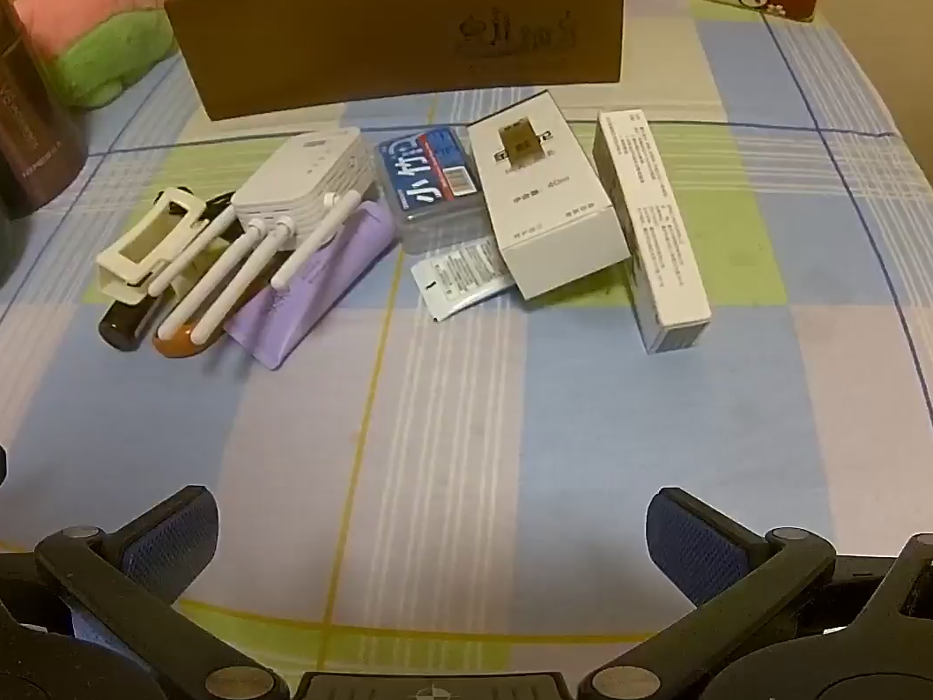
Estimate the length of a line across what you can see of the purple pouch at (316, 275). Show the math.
True size ≈ 11.2 cm
Opposite edges: (247, 350), (381, 205)
Apparent size = sqrt((381 - 247)^2 + (350 - 205)^2) = 197 px
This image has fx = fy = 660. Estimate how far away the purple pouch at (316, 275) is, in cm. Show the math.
Distance = focal length * true size / apparent size = 660 * 11.2 / 197 = 37.5 cm
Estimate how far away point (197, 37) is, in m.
0.445
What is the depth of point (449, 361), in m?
0.336
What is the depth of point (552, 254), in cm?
31.1
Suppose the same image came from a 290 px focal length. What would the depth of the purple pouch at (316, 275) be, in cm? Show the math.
Distance = focal length * true size / apparent size = 290 * 11.2 / 197 = 16.5 cm
